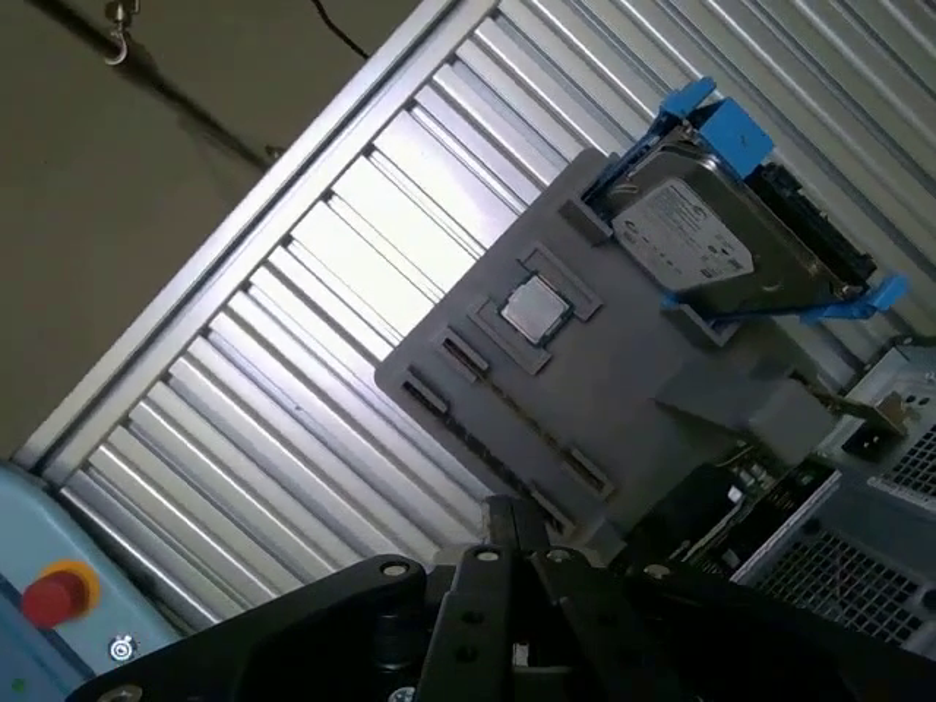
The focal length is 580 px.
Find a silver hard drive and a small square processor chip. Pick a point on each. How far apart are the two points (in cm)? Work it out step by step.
Silver hard drive: pixel (702, 242), depth ≈ 27.8 cm
Small square processor chip: pixel (534, 310), depth ≈ 35.9 cm
Gap across the image ≈ 7.7 cm
Depth gap = 35.9 - 27.8 = 8.1 cm
Straight-line distance = sqrt(gap across the image^2 + depth gap^2) = sqrt(7.7^2 + 8.1^2) = 11.2 cm
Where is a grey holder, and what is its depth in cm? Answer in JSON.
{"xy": [614, 394], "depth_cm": 37.4}
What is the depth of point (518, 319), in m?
0.36
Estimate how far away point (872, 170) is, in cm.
37.8
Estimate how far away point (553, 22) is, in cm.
36.8
